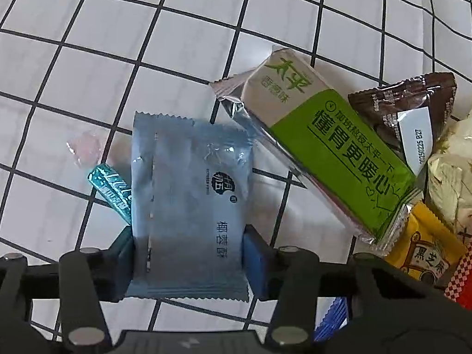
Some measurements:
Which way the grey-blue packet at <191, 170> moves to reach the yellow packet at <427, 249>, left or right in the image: right.
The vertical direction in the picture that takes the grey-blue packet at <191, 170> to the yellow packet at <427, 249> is down.
